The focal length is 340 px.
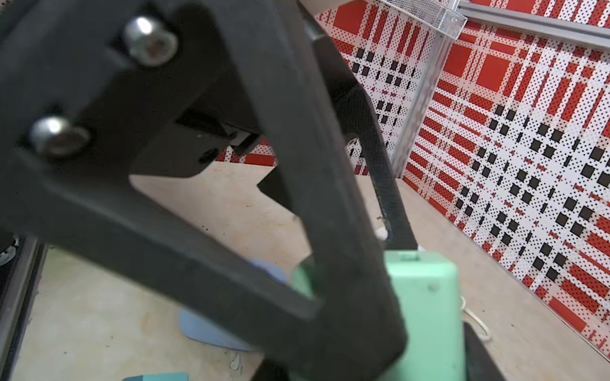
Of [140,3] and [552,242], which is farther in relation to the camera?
[552,242]

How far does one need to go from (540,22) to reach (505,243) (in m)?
0.445

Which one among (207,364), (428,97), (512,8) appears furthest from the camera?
(428,97)

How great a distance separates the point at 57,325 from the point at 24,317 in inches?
1.23

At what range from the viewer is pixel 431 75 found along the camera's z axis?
847 mm

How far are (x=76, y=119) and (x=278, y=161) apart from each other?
1.31 inches

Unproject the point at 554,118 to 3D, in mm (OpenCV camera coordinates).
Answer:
(503, -134, 598)

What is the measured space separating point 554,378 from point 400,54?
2.220 ft

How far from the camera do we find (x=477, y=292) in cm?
55.8

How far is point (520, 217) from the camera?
67.6cm

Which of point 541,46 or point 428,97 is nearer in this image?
point 541,46

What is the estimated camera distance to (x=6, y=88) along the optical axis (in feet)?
0.199

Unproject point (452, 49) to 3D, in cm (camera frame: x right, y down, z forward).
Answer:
(38.4, -34.2, 80.3)

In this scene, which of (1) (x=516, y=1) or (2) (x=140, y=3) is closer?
(2) (x=140, y=3)

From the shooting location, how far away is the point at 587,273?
56.7 centimetres

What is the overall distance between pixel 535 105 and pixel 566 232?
250 millimetres

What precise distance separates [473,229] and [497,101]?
29.2 centimetres

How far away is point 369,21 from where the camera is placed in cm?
72.5

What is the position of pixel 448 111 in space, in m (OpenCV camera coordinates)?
(0.378, -0.195, 0.828)

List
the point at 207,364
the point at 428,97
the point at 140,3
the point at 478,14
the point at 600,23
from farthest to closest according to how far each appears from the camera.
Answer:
1. the point at 428,97
2. the point at 478,14
3. the point at 600,23
4. the point at 207,364
5. the point at 140,3

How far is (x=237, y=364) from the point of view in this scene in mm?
356

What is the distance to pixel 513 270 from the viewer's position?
69.0 cm

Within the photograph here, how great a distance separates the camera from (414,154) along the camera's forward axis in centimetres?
93.4
